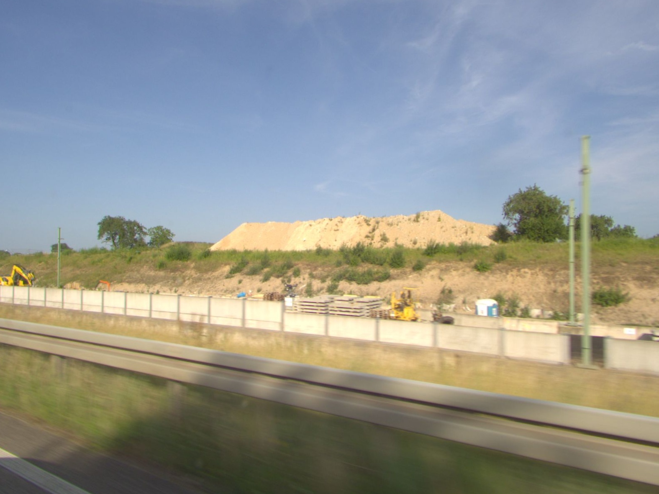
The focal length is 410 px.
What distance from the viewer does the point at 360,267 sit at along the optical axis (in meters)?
52.1

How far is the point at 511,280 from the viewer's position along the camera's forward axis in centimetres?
4178

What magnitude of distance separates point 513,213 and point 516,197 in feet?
16.4

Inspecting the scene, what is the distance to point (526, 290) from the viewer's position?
130 feet

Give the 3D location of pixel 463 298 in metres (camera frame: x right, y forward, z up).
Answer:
(13.08, 41.11, -4.93)

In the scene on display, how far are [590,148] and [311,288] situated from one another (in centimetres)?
3813

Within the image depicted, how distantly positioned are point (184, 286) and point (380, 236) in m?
31.6

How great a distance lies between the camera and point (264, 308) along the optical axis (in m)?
20.9

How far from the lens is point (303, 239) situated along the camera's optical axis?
242ft

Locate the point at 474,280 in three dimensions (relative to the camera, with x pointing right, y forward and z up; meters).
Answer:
(14.89, 43.25, -3.38)

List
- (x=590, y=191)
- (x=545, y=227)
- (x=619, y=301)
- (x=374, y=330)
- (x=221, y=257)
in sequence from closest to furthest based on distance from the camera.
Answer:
1. (x=590, y=191)
2. (x=374, y=330)
3. (x=619, y=301)
4. (x=545, y=227)
5. (x=221, y=257)

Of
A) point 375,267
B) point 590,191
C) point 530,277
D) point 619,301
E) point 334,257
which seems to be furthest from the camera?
point 334,257

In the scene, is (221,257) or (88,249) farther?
(88,249)

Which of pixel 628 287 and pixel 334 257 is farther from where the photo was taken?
pixel 334 257

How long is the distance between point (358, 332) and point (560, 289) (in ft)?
92.1

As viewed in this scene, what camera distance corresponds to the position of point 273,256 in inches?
2425

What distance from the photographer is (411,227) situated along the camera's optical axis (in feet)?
221

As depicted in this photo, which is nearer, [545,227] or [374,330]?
[374,330]

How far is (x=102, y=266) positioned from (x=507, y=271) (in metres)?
62.2

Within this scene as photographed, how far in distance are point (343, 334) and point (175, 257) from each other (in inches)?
2191

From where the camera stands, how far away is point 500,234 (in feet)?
238

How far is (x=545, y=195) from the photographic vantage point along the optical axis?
210 feet

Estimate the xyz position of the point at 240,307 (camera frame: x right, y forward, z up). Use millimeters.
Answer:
(-4767, 21632, -3085)
